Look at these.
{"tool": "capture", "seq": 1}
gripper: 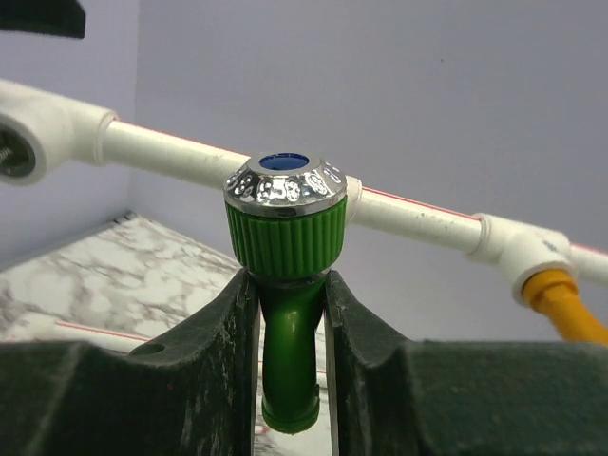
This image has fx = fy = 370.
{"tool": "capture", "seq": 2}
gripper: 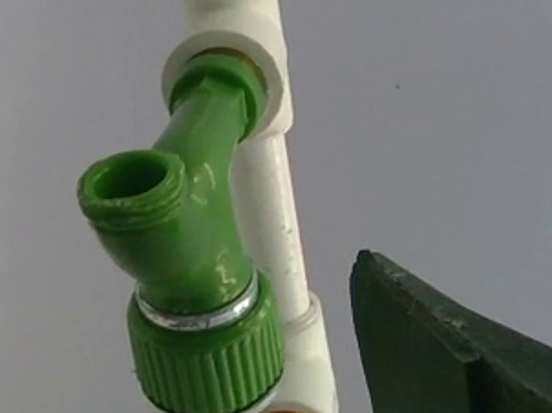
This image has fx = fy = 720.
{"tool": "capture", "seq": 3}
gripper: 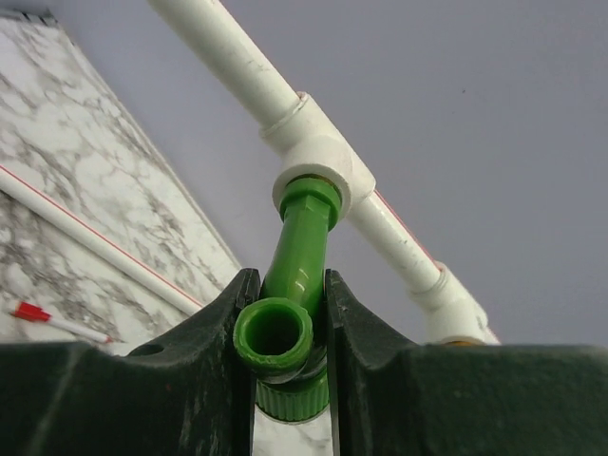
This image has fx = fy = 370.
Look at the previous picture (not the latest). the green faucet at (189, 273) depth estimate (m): 0.150
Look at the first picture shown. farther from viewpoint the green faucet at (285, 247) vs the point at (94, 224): point at (94, 224)
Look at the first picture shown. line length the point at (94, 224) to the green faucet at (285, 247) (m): 0.862
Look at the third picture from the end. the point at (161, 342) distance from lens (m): 0.078
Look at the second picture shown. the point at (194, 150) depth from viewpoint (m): 0.166
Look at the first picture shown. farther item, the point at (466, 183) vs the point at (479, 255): point at (466, 183)
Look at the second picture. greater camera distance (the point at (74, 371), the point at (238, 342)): point at (74, 371)
